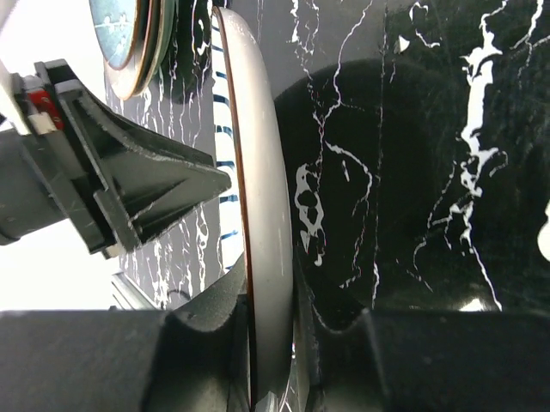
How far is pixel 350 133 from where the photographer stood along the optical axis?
177 millimetres

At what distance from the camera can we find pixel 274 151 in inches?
4.02

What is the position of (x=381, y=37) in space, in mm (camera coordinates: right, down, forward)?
(48, -81, 156)

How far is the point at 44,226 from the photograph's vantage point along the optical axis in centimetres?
18.5

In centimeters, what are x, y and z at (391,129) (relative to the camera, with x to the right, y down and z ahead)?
(5.3, -3.8, 15.8)

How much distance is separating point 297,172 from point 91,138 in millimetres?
116

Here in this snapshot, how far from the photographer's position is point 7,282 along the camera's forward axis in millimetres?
626

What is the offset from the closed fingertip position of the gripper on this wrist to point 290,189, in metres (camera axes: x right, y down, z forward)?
(0.009, -0.033, 0.071)

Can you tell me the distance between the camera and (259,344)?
94 mm

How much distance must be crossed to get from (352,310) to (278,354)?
0.032 metres

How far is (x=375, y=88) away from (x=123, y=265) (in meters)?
0.600

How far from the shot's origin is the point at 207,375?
5.5 cm

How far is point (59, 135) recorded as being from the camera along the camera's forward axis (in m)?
0.162

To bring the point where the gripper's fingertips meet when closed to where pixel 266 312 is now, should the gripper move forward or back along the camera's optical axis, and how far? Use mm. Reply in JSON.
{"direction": "back", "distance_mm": 55}

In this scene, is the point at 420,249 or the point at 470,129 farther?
the point at 420,249

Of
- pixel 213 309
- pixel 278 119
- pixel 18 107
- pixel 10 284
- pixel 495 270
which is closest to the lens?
pixel 213 309

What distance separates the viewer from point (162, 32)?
1.026ft

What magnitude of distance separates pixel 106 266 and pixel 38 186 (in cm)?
62.9

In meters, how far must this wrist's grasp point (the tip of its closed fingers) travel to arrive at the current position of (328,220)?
0.058

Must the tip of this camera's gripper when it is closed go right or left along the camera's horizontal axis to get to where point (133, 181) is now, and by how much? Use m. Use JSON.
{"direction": "left", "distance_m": 0.081}

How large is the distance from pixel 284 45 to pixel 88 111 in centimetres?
12.2

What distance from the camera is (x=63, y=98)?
146 millimetres

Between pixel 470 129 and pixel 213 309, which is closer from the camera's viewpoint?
pixel 213 309

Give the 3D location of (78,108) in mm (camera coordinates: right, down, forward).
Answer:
(-92, -46, 153)

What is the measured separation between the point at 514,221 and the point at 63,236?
756 mm

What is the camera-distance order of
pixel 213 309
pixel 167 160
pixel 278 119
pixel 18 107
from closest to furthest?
pixel 213 309
pixel 18 107
pixel 167 160
pixel 278 119

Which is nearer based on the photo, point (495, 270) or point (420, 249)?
point (495, 270)
